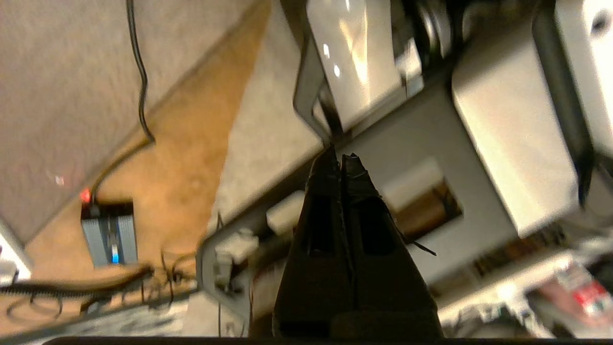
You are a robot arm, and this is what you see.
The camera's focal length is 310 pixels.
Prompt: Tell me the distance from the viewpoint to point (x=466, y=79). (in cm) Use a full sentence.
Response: The z-distance from the camera to point (x=466, y=79) is 19.2 cm.

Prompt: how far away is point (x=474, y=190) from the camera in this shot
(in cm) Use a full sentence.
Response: Point (x=474, y=190) is at a depth of 23.0 cm.

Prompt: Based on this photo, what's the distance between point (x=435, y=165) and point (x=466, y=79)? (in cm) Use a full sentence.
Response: A straight line from point (x=435, y=165) to point (x=466, y=79) would be 6.0 cm long.

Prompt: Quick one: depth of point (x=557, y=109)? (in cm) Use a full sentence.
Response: From the lens, point (x=557, y=109) is about 20.4 cm away.

